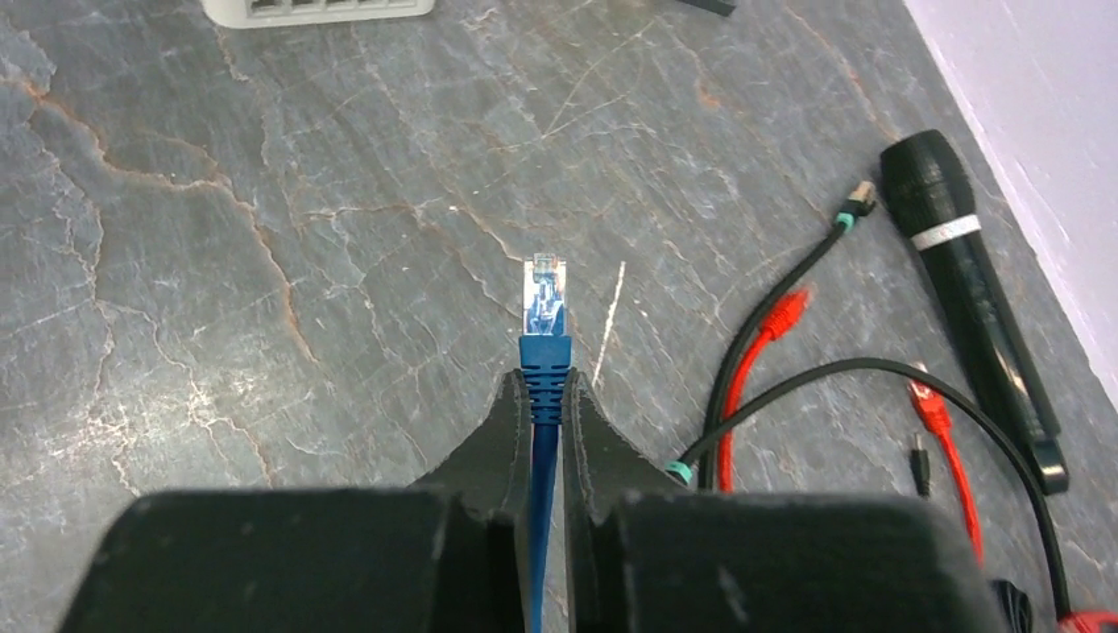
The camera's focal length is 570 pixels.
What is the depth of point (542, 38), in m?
0.306
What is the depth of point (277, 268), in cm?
21.9
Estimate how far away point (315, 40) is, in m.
0.253
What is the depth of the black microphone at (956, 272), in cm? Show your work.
Real size ≈ 20.7 cm
Edges: (907, 138), (1024, 455)
Size in the image = sqrt((1024 - 907)^2 + (455 - 138)^2) = 338 px
Distance = focal length * real size / size in the image = 570 * 20.7 / 338 = 34.9 cm
